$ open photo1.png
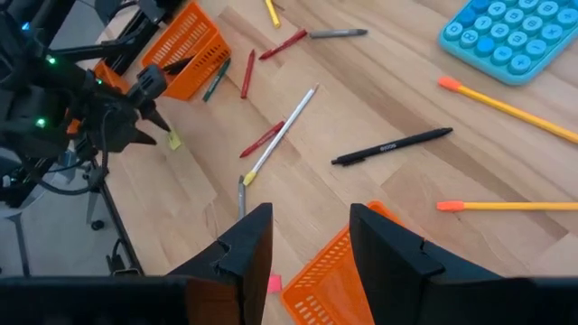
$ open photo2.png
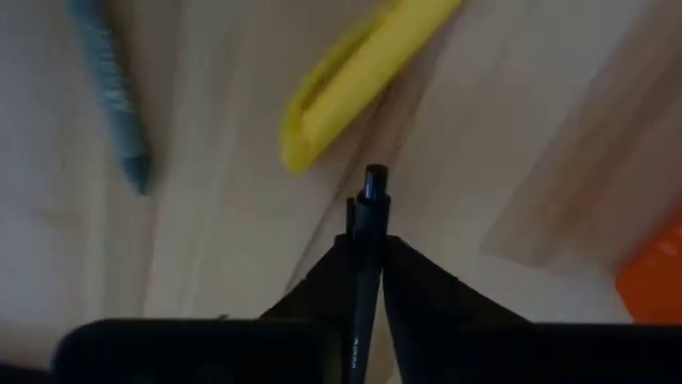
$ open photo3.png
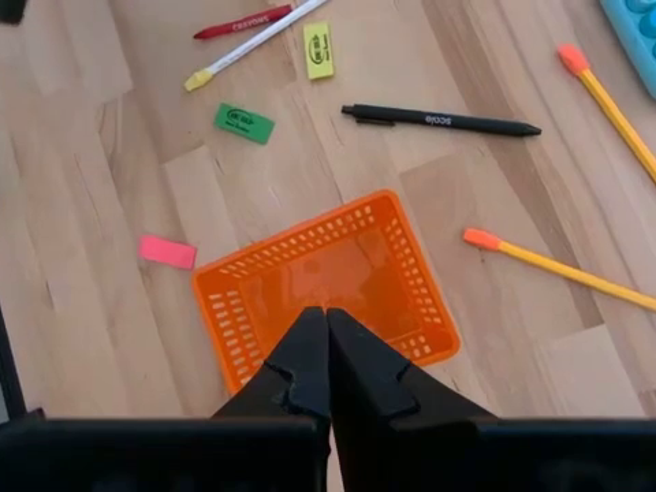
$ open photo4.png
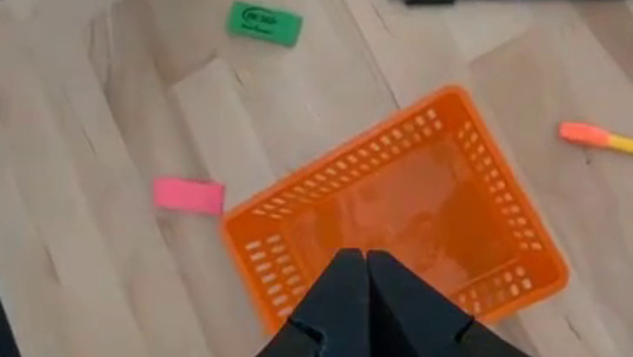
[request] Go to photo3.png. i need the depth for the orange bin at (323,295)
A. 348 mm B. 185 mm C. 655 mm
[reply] A. 348 mm
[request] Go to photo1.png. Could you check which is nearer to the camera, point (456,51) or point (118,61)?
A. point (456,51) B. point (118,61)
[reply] A. point (456,51)
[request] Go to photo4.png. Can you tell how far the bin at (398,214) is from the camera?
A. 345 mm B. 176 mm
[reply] A. 345 mm
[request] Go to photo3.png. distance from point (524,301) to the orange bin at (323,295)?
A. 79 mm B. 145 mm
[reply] B. 145 mm
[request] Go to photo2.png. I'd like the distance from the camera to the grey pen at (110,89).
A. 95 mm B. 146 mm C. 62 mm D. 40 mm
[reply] A. 95 mm
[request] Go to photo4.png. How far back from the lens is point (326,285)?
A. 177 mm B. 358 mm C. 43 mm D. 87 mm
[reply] D. 87 mm
